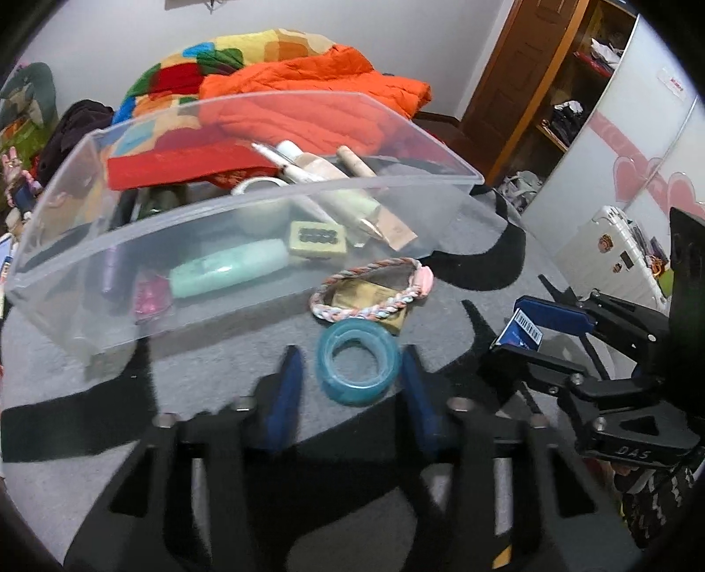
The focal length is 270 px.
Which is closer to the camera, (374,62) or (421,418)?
(421,418)

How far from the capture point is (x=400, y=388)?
131 mm

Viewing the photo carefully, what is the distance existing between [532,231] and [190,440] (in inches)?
61.24

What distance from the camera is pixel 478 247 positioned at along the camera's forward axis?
0.221m

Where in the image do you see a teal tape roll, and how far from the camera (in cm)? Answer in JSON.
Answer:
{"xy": [358, 361], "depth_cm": 13.7}

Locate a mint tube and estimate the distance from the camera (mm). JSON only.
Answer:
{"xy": [229, 268], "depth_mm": 111}

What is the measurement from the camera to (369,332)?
0.431 ft

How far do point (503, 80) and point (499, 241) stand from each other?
87.31 inches

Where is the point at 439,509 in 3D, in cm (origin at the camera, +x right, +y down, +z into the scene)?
(4.2, 10.9, 9.2)

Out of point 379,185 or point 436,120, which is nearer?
point 379,185

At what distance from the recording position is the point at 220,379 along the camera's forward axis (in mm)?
116

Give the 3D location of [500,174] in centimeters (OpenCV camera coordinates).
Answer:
(84.2, -62.6, 129.3)

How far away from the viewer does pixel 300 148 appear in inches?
9.28

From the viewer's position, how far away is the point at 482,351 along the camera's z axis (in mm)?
154

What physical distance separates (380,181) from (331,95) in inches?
6.39

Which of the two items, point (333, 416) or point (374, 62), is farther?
point (374, 62)

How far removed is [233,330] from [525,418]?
181mm

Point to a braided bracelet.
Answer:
(370, 285)

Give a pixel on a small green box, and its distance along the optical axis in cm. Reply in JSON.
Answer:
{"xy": [317, 239], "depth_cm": 12.4}

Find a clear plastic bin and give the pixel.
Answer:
[247,207]

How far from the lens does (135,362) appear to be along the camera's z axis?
0.107 metres

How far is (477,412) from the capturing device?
71mm
